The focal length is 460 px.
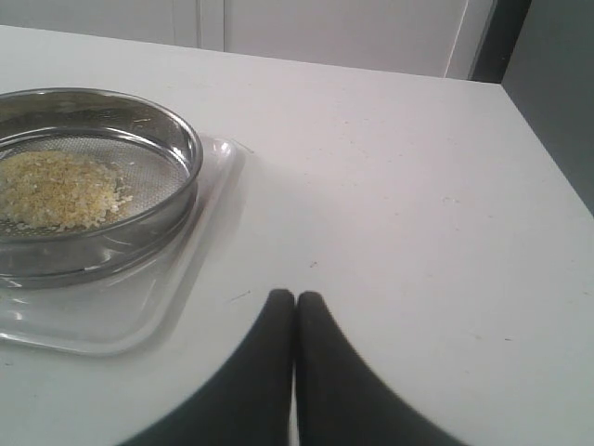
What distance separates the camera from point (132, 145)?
43.2 centimetres

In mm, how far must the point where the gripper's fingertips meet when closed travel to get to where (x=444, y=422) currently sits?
187

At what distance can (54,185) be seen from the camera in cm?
35.5

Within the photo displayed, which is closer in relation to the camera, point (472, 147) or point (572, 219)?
point (572, 219)

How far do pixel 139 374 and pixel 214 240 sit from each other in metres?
0.122

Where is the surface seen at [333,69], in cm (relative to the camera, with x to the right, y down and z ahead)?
(5.6, -20.0, 67.8)

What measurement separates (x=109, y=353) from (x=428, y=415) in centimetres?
18.8

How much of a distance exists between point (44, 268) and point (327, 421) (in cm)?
27.6

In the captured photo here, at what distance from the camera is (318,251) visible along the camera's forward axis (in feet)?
1.193

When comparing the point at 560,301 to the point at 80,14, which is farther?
the point at 80,14

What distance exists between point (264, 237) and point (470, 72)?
62.0 cm

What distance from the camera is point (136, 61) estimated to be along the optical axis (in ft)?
2.092

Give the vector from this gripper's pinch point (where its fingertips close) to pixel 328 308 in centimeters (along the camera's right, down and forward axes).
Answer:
(2.3, 4.0, 19.6)

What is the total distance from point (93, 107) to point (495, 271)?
14.69 inches

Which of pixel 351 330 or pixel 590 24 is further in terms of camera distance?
pixel 590 24

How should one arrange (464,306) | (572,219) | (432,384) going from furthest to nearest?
(572,219) → (464,306) → (432,384)

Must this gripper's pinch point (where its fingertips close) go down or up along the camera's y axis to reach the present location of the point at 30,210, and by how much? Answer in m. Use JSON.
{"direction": "up", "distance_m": 0.027}

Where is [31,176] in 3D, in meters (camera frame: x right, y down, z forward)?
(-0.202, -0.022, 0.352)

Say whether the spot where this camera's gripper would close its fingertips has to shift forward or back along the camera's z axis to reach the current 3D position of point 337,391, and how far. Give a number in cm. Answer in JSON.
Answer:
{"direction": "back", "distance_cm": 4.7}

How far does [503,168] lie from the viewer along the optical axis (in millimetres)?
490

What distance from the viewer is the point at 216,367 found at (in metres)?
0.275

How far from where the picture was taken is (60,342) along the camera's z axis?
0.903ft

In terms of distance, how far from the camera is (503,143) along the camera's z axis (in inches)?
21.10

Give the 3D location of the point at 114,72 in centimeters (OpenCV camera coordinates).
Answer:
(-23.6, -17.1, 60.0)

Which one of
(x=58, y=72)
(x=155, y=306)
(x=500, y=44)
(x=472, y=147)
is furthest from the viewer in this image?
(x=500, y=44)

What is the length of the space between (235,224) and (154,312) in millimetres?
107

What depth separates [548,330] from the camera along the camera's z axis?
31.9 cm
